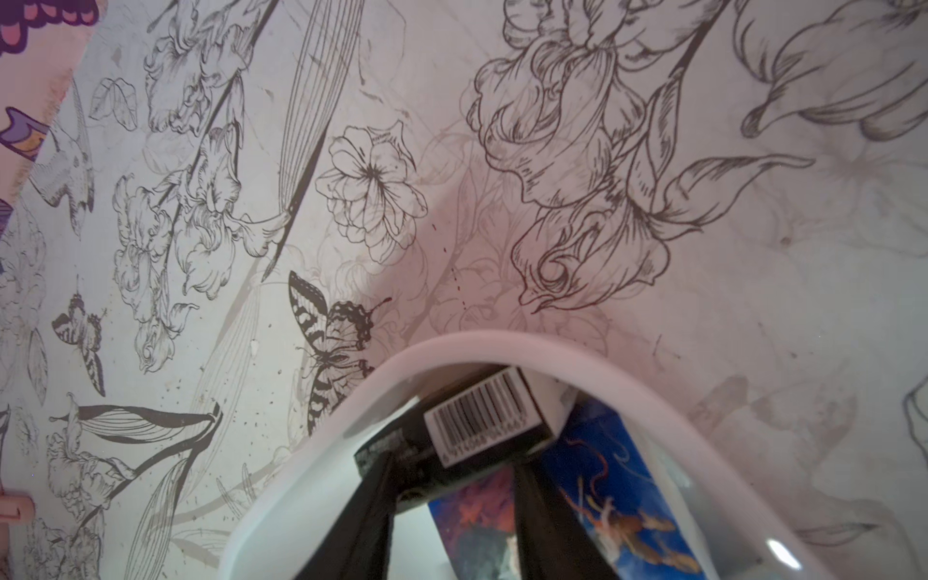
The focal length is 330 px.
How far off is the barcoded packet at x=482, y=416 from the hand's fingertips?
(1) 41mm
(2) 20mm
(2)
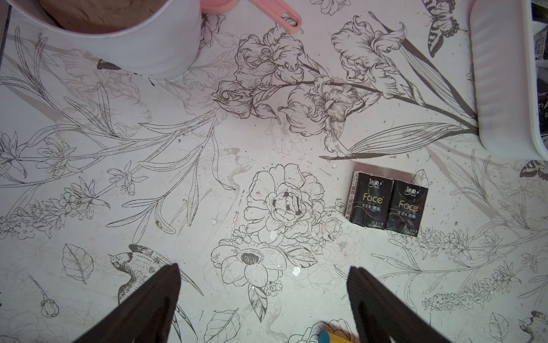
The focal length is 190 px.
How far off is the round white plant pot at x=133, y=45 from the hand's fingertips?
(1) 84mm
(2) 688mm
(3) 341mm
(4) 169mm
(4)
